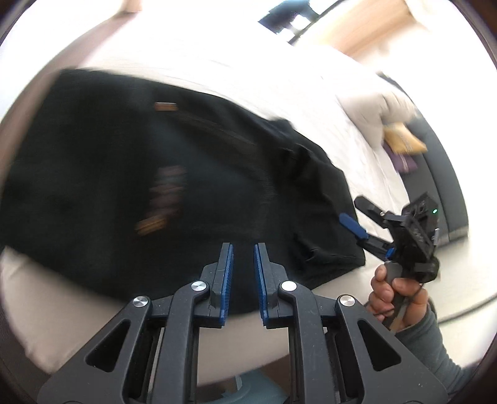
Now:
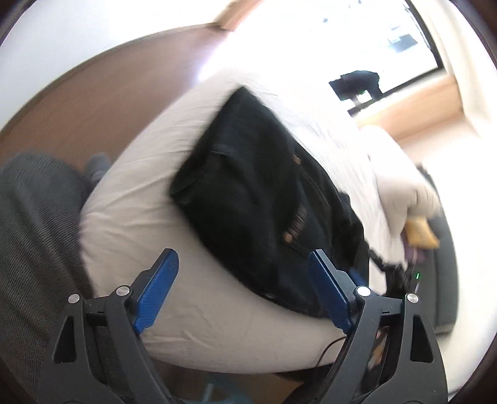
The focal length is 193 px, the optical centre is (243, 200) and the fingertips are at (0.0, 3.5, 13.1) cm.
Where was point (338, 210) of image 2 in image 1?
[272, 142]
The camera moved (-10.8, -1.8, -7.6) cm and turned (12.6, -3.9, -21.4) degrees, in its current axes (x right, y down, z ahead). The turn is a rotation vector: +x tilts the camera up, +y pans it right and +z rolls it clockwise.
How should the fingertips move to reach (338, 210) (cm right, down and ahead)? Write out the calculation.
Match in image 1: (272, 142)
Lens distortion: too large to triangulate
Depth by eye: about 32.2 cm
Right of the camera: about 17.2 cm
Down from the camera: about 1.8 cm
Offset = (right, down, depth) - fingertips = (17.2, 1.8, 32.2) - (0.0, 3.5, 13.1) = (17.2, -1.7, 19.1) cm
Would closing now pinch that exact spot? no
